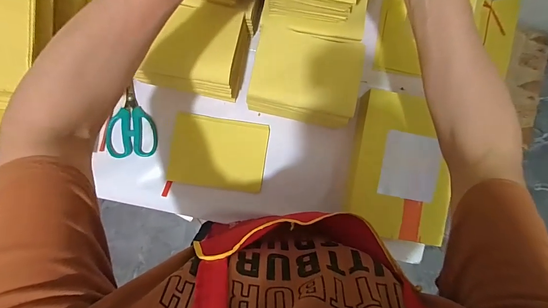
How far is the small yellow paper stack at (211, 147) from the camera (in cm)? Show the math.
Edges: (170, 146), (265, 160)
Physical size ≈ 16.5 cm
Size in pixels = √((265 - 170)² + (160 - 146)²) = 96 px
Focal length ≈ 300 px
Depth = focal length × physical size / size in pixels = 300 × 16.5 / 96 = 51.6 cm
